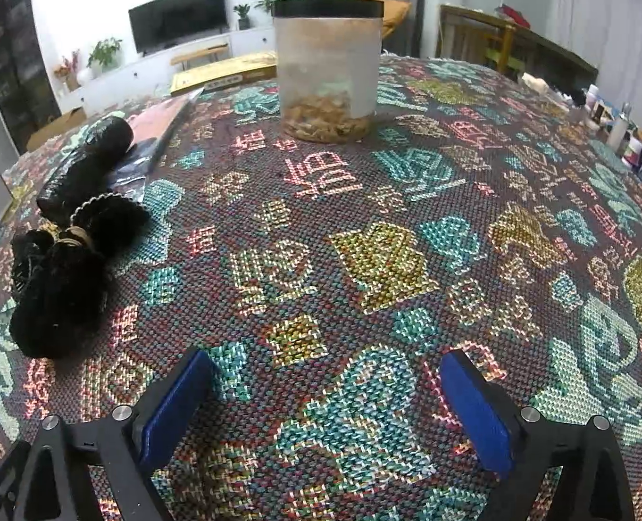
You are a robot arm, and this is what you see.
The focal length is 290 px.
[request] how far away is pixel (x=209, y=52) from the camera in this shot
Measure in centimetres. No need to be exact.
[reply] 183 centimeters
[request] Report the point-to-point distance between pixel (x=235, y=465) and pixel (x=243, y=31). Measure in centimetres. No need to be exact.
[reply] 287 centimeters
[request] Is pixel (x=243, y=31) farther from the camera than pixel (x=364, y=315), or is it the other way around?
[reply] pixel (x=243, y=31)
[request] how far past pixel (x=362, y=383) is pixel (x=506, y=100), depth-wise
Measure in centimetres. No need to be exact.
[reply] 24 centimeters
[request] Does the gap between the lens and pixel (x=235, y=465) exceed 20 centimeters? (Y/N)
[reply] N
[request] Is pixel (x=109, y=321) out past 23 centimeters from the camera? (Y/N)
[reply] N
